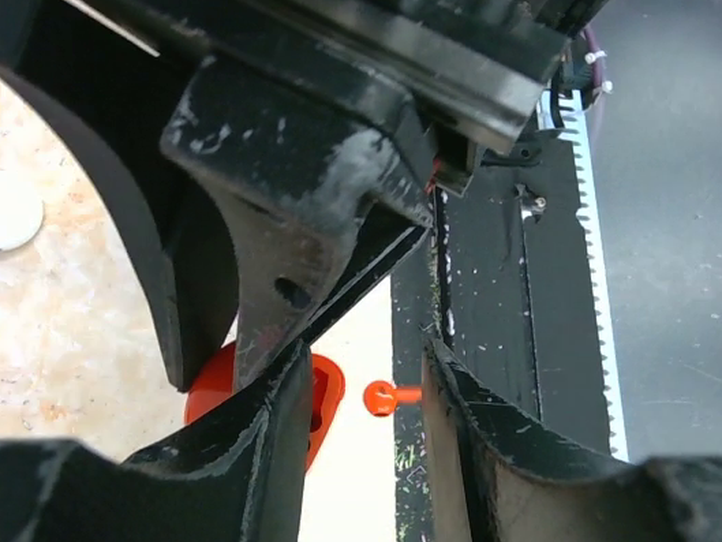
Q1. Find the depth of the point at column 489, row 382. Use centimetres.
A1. 36.8 cm.

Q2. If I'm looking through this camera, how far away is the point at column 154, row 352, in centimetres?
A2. 33.0 cm.

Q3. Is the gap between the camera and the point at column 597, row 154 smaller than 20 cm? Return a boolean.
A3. False

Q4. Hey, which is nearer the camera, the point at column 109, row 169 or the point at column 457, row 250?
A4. The point at column 109, row 169.

